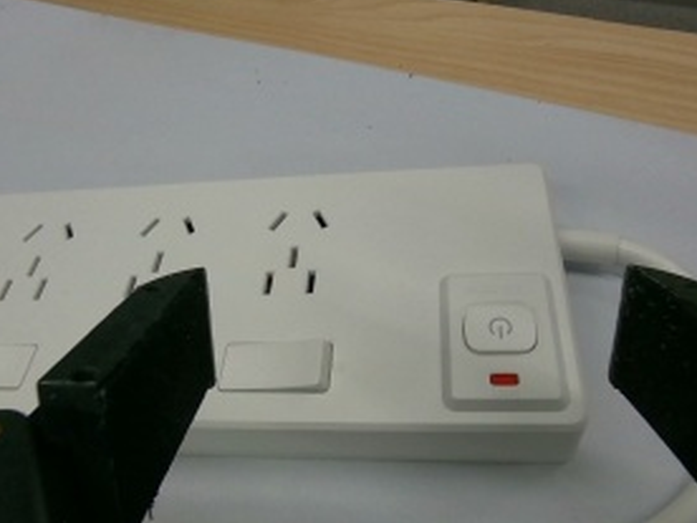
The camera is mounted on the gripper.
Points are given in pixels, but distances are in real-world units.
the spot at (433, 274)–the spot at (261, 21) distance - 24.8cm
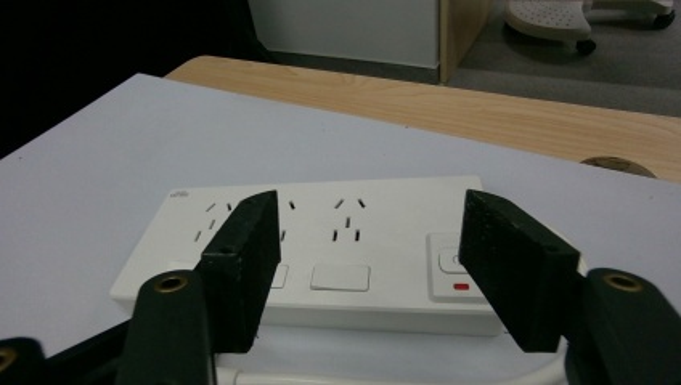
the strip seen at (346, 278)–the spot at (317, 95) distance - 26.7cm
